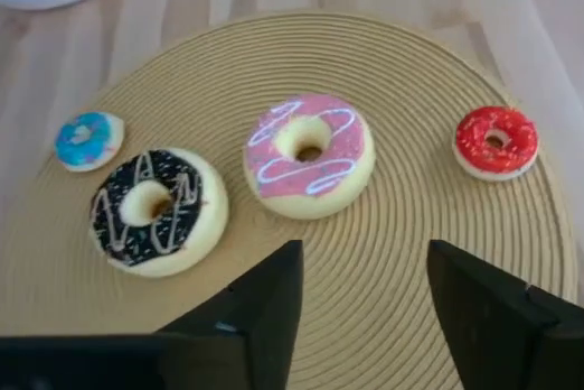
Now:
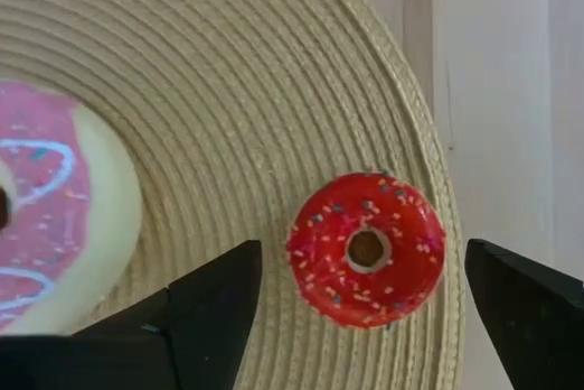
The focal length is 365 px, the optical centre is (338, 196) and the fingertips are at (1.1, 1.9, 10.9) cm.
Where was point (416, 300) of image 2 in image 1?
[530, 151]
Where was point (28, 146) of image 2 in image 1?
[335, 111]
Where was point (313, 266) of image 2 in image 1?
[473, 143]
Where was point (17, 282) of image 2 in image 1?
[340, 165]
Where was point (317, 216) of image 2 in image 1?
[468, 124]
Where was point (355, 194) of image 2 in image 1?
[484, 112]
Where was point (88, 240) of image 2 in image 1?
[367, 145]
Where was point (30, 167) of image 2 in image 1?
[337, 119]
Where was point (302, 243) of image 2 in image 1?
[464, 136]
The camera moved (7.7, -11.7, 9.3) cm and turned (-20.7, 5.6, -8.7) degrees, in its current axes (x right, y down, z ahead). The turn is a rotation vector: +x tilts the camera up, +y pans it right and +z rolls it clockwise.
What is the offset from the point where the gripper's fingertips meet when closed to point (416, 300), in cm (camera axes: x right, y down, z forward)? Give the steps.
In image 1: (530, 151)
Lens distortion: small
With the camera's turn undone = (530, 151) rotated by (20.7, -5.6, 8.7) degrees = (518, 41)
Disparity in y = 41 − 300 = -259 px
Pixels from centre = 41 − 196 = -155 px
Depth = (focal length × move down − pixels from centre × move ahead) ÷ disparity = (365 × (-11.7) − (-155) × 9.3) ÷ (-259) = (-4270.5 − (-1441.5)) ÷ (-259) = -2829 ÷ (-259) = 10.9 cm
Right of the camera = (x − centre x) × depth ÷ focal length = (416 − 338) × 10.9 ÷ 365 = 2.3 cm
Down from the camera = (y − centre y) × depth ÷ focal length = (300 − 196) × 10.9 ÷ 365 = 3.1 cm
Offset = (right, down, depth) − fingertips = (2.3, 3.1, 10.9) − (1.1, 1.9, 10.9) = (1.2, 1.2, 0.0) cm
Between the fingers? maybe
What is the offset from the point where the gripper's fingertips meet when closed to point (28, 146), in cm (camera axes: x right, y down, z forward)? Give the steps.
In image 1: (335, 111)
Lens distortion: small
With the camera's turn undone = (335, 111) rotated by (20.7, -5.6, 8.7) degrees = (322, -51)
Disparity in x = 322 − 28 = 294 px
Pixels from centre = 322 − 338 = -16 px
Depth = (focal length × move right − pixels from centre × move ahead) ÷ disparity = (365 × 7.7 − (-16) × 9.3) ÷ 294 = (2810.5 − (-148.8)) ÷ 294 = 2959.3 ÷ 294 = 10.1 cm
Right of the camera = (x − centre x) × depth ÷ focal length = (28 − 338) × 10.1 ÷ 365 = -8.6 cm
Down from the camera = (y − centre y) × depth ÷ focal length = (146 − 196) × 10.1 ÷ 365 = -1.4 cm
Offset = (right, down, depth) − fingertips = (-8.6, -1.4, 10.1) − (1.1, 1.9, 10.9) = (-9.7, -3.3, -0.8) cm
Between the fingers? no
